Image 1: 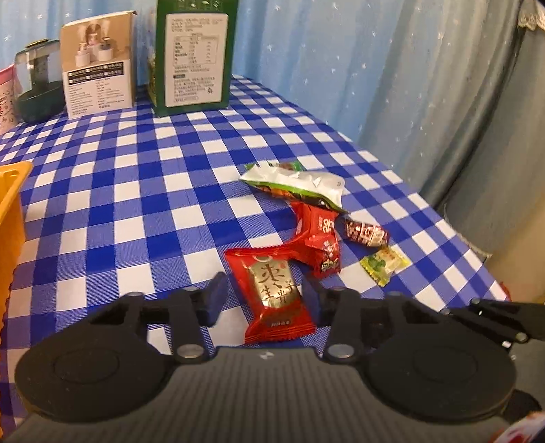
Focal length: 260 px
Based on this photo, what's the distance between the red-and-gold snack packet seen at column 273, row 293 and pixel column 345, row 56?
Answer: 791 mm.
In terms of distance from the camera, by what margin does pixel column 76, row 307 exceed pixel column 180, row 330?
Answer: 72 mm.
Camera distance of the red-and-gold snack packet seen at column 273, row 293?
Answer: 143 mm.
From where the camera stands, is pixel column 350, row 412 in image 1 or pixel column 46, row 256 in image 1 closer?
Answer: Pixel column 350, row 412 in image 1.
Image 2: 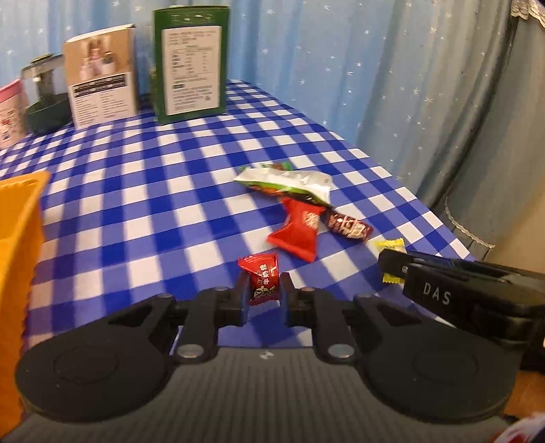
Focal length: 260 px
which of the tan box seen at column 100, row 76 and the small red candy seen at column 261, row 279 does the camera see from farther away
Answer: The tan box.
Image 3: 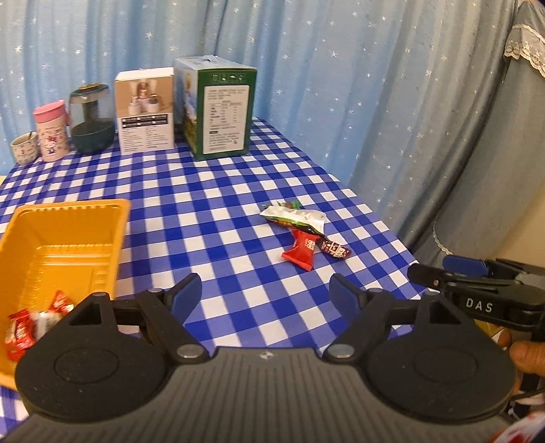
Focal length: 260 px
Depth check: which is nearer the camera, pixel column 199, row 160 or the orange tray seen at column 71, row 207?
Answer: The orange tray seen at column 71, row 207.
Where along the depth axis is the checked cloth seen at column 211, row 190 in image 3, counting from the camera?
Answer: 468 mm.
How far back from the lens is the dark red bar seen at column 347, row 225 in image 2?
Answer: 253 mm.
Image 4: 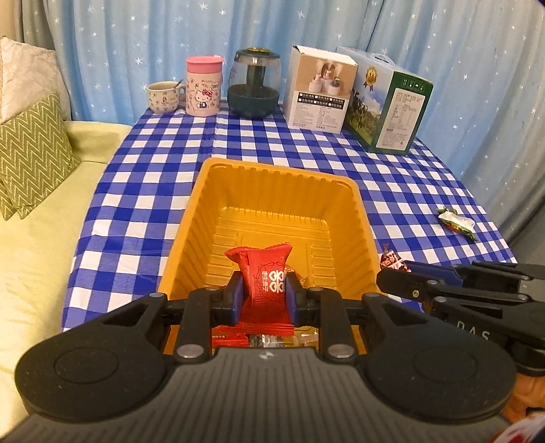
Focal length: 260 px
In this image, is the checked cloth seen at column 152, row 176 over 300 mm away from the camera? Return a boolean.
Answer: True
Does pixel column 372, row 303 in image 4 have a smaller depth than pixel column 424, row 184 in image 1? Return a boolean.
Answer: True
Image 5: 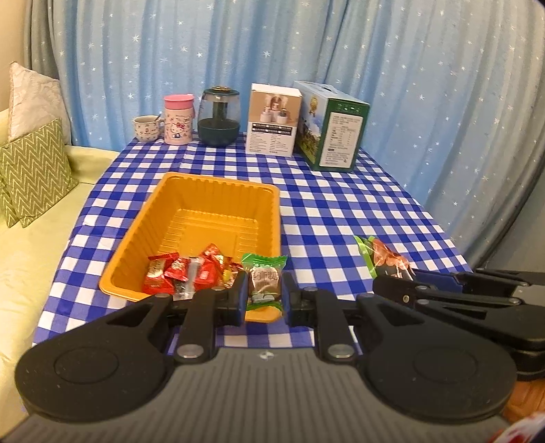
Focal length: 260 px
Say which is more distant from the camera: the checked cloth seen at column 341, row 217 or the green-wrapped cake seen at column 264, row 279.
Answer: The checked cloth.
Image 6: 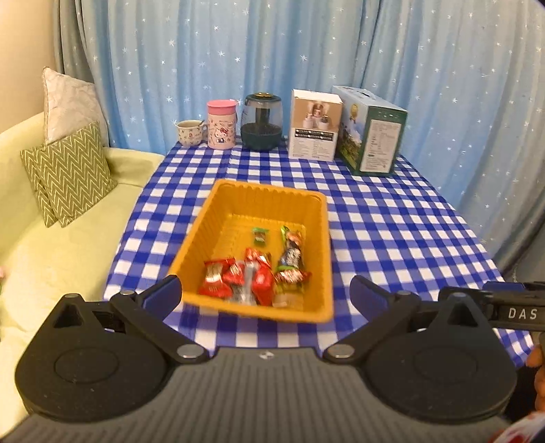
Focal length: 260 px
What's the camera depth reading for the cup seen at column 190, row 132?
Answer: 721 mm.
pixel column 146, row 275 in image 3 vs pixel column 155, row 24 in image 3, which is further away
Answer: Pixel column 155, row 24 in image 3.
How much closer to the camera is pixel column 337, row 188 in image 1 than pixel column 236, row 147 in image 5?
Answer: 460 mm.
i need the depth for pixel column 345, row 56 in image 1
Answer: 660 mm.
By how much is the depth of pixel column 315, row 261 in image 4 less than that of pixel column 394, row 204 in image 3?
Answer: 843 mm.
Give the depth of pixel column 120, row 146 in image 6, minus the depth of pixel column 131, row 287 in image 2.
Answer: 1029 mm.
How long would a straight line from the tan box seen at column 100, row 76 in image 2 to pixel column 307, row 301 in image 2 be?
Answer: 502 mm.
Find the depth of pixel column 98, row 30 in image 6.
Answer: 780 mm.
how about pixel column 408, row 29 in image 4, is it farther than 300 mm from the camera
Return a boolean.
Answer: True
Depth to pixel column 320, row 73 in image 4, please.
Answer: 486 mm.
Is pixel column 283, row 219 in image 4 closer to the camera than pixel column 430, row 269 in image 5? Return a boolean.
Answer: True
